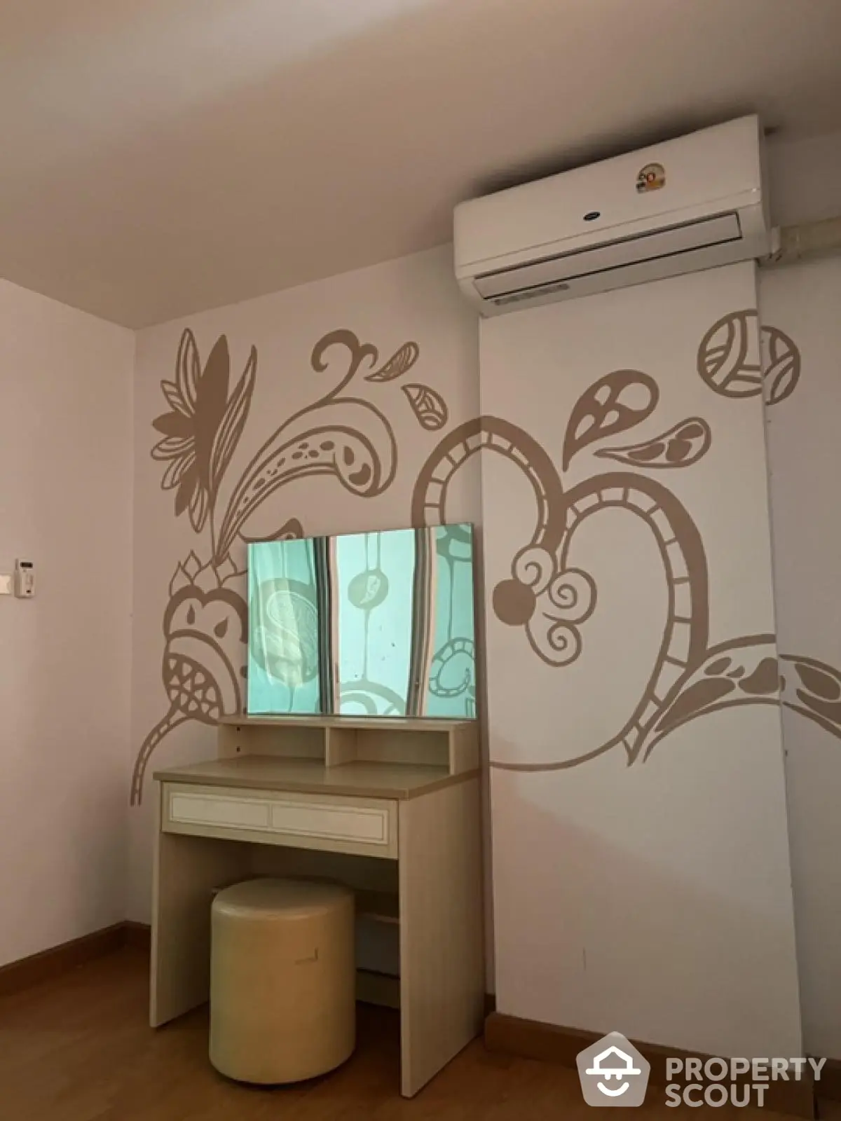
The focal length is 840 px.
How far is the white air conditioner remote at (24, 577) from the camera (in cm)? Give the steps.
Opposite edges: (24, 560), (24, 598)
True size: about 13.8 cm
Apparent size = 598 - 560 = 38 px
Depth = focal length * true size / apparent size = 840 * 13.8 / 38 = 305.1 cm
